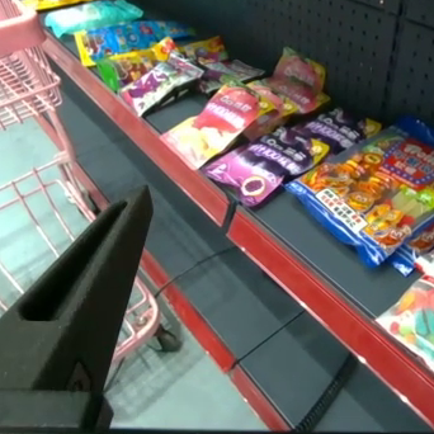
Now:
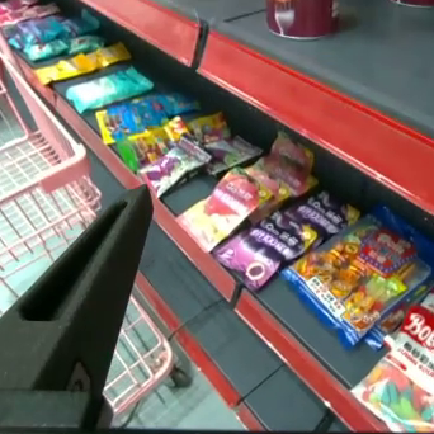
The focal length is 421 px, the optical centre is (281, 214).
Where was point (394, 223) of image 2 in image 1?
[424, 136]
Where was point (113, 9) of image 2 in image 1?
out of view
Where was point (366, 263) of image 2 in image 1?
[391, 174]
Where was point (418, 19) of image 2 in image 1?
out of view
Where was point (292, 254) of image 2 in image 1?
[299, 169]
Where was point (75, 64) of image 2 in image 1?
out of view
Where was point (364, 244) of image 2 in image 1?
[388, 154]
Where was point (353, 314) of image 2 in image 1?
[377, 228]
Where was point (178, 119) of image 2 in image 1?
[168, 40]
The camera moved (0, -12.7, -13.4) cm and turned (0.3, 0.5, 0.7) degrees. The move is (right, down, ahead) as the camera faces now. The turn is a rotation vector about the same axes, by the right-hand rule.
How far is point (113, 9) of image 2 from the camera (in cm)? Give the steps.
In image 1: out of view, so can't triangulate
Estimated depth ≈ 51.5 cm
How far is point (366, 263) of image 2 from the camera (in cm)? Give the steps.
In image 1: (391, 174)
Lens distortion: small
Without the rotation = (391, 174) rotated by (-0.3, -0.5, -0.7) degrees = (387, 175)
Disparity in y = 175 - 263 = -88 px
Pixels from centre = 175 - 214 = -39 px
Depth = (focal length × move down - pixels from centre × move ahead) / disparity = (421 × (-12.7) - (-39) × (-13.4)) / (-88) = (-5346.7 - 522.6) / (-88) = -5869.3 / (-88) = 66.7 cm
